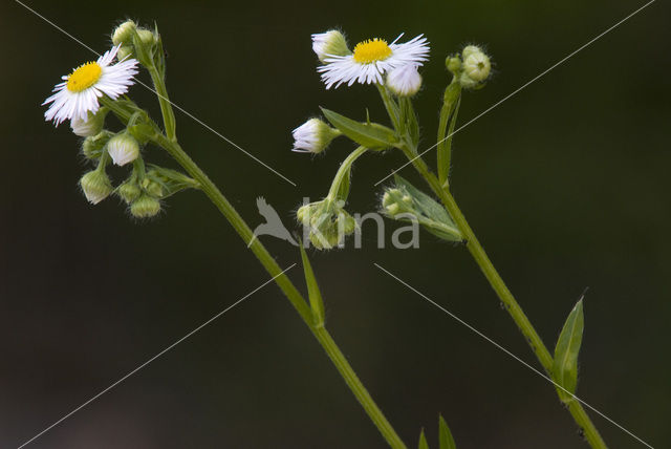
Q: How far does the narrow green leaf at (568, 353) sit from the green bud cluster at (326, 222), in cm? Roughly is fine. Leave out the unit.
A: 4
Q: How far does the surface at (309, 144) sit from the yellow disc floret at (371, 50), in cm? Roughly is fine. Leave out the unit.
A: 2
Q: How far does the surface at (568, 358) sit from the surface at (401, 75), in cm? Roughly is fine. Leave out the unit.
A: 5
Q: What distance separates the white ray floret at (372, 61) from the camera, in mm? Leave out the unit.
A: 192
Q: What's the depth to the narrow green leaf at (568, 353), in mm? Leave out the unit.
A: 189
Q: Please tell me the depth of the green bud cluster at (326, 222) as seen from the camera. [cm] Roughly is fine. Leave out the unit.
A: 20
